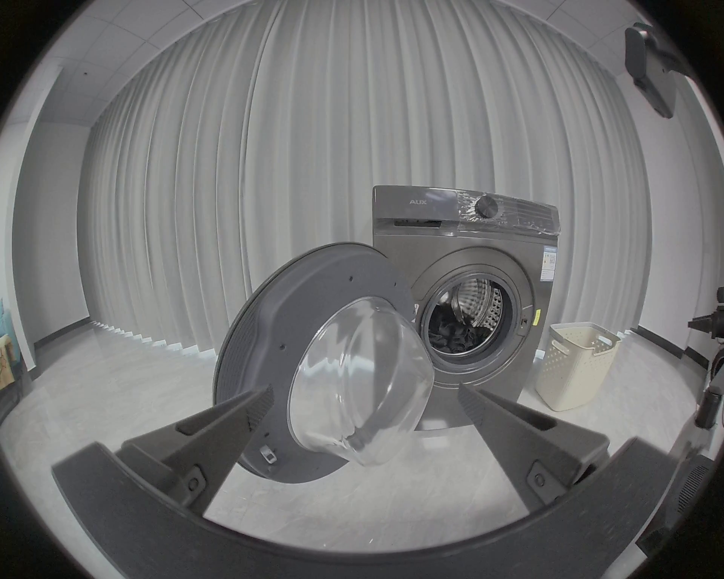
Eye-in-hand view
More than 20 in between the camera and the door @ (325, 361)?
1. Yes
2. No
2.
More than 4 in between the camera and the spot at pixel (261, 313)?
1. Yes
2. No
1.
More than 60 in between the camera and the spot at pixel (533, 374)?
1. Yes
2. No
2.
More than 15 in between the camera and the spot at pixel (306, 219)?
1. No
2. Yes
2.
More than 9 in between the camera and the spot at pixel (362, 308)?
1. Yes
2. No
1.
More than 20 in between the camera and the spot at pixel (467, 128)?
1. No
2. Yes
2.
